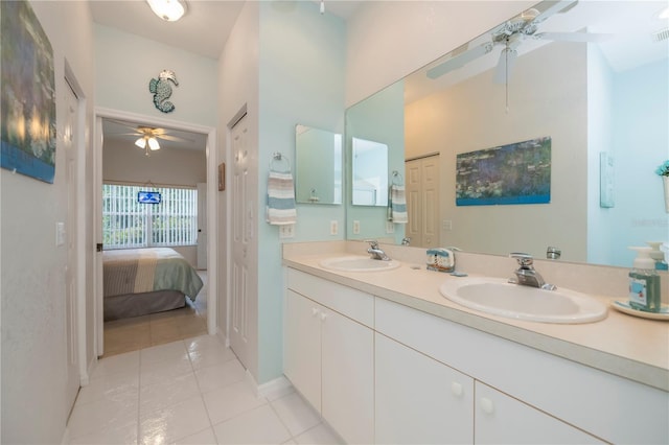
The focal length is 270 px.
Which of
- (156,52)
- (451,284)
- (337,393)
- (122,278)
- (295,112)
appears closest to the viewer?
(451,284)

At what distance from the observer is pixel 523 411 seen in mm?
679

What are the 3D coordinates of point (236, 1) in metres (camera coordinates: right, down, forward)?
(-0.72, -1.63, 1.97)

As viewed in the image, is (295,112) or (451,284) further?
(295,112)

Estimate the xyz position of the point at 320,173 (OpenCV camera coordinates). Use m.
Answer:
(-0.11, -0.37, 2.04)

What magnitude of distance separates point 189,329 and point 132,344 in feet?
1.62

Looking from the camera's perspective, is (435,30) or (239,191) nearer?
(435,30)

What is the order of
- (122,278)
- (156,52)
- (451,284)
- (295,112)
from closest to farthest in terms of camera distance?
(451,284) → (295,112) → (156,52) → (122,278)

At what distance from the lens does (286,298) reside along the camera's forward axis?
1.81 metres

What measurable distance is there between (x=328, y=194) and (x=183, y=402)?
1.70 meters

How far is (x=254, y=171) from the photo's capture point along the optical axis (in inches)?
72.1

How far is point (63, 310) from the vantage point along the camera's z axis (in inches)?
52.5

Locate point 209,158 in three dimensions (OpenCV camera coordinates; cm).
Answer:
(-127, -65, 271)

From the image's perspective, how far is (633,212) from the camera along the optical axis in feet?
3.04

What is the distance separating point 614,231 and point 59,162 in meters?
2.39

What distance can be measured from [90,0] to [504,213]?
10.2 feet

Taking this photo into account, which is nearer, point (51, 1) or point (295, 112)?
point (51, 1)

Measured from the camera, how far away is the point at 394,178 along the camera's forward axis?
1.88 meters

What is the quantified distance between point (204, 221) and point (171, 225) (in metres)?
0.67

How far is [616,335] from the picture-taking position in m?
0.63

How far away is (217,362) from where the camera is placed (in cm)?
220

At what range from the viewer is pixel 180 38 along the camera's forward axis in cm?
237

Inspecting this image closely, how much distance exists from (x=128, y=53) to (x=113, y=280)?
237 centimetres
